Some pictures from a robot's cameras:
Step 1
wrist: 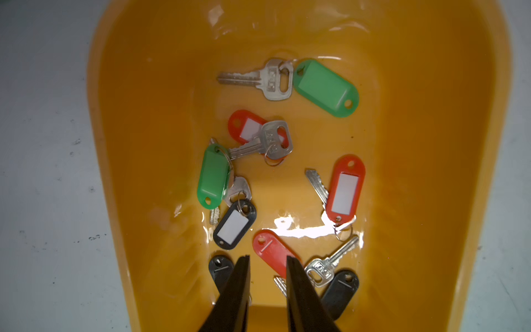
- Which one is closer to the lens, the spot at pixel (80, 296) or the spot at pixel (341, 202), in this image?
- The spot at pixel (341, 202)
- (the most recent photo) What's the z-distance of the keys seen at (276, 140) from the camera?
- 5.4 in
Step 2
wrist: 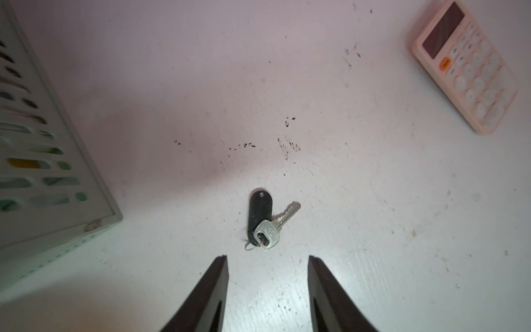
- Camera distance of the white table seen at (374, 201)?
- 7.9 in
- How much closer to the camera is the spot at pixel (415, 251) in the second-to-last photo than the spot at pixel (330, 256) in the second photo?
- 3.1 in
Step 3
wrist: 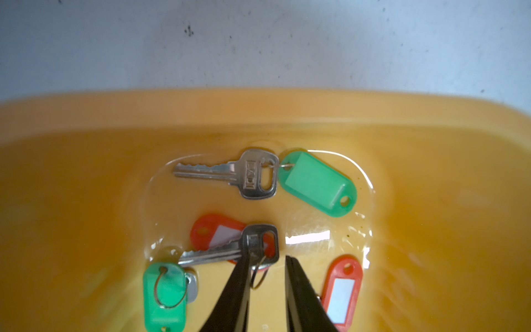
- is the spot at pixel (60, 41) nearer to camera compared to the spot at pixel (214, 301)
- Yes
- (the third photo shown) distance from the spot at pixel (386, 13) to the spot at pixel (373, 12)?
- 0.3 in
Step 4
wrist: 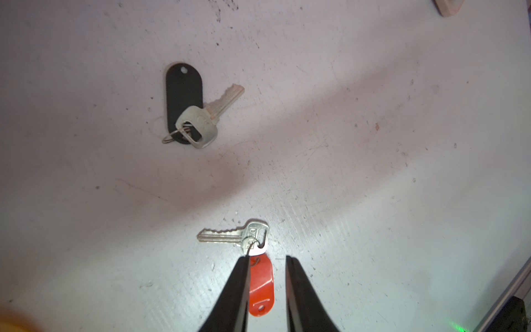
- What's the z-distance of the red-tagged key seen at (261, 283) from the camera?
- 5.8 in
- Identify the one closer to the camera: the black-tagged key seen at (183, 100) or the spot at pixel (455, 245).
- The black-tagged key seen at (183, 100)
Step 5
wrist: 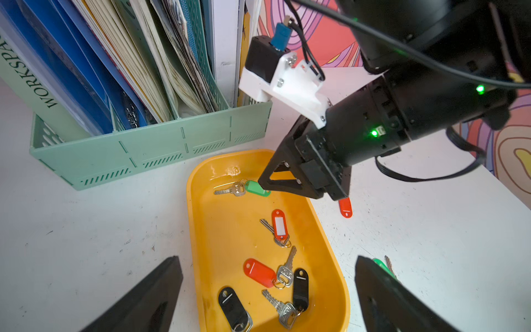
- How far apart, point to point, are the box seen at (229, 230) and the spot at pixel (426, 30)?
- 11.4 in
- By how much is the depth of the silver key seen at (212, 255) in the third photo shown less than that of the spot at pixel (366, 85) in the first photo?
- 1.0 in
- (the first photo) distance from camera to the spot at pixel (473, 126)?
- 3.0 in
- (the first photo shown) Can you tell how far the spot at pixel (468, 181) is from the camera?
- 3.1 in
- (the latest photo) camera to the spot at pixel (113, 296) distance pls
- 8.8 in
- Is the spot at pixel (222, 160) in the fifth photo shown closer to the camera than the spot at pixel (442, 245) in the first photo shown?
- No
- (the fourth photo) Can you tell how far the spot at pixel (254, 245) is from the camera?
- 5.8 in
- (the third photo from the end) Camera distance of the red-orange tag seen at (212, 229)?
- 4.0 in
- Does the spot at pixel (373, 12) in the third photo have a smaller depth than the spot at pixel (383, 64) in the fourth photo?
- Yes
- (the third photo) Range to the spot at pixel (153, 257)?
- 4.0 in
